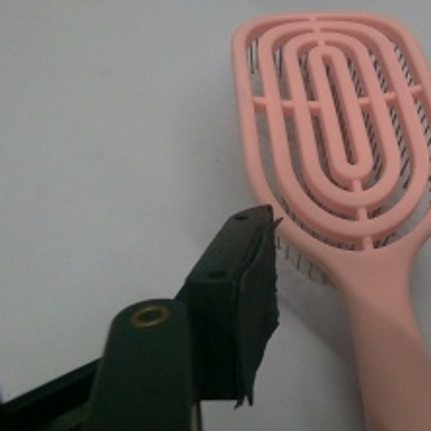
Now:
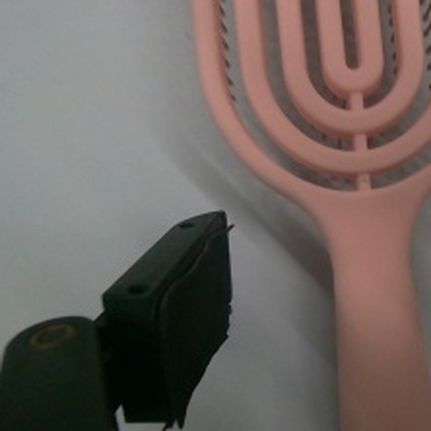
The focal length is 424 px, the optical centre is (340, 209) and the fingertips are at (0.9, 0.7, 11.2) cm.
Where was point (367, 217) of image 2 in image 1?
[373, 268]
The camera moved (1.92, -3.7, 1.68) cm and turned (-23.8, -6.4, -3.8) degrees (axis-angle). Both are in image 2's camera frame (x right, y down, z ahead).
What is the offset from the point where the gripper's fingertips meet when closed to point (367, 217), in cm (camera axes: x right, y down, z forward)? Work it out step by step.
Same point in image 1: (373, 268)
Lens distortion: small
Without the rotation = (373, 268) rotated by (23.8, 6.4, 3.8) degrees = (425, 92)
Shift in y = 92 - 217 = -125 px
Pixels from centre = 92 - 209 = -117 px
Depth = (focal length * move down - pixels from centre * move ahead) / shift = (424 * (-3.7) - (-117) * 1.68) / (-125) = (-1568.8 - (-196.56)) / (-125) = -1372.24 / (-125) = 11.0 cm
Right of the camera = (x - centre x) * depth / focal length = (367 - 340) * 11.0 / 424 = 0.7 cm
Down from the camera = (y - centre y) * depth / focal length = (217 - 209) * 11.0 / 424 = 0.2 cm
Offset = (right, down, depth) - fingertips = (0.7, 0.2, 11.0) - (0.9, 0.7, 11.2) = (-0.2, -0.5, -0.2) cm
Between the fingers? yes
